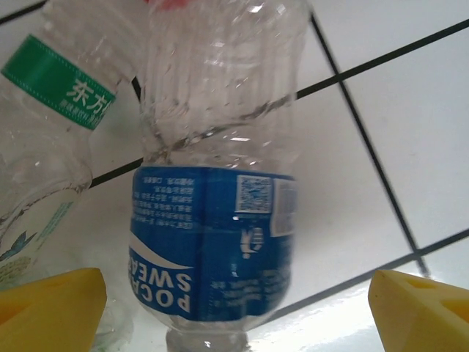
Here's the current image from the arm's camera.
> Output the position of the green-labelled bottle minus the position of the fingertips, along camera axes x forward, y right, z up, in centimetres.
(1.4, -6.6, 6.7)
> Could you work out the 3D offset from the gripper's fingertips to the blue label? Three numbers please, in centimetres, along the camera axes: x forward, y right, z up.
(-0.7, -0.7, 1.7)
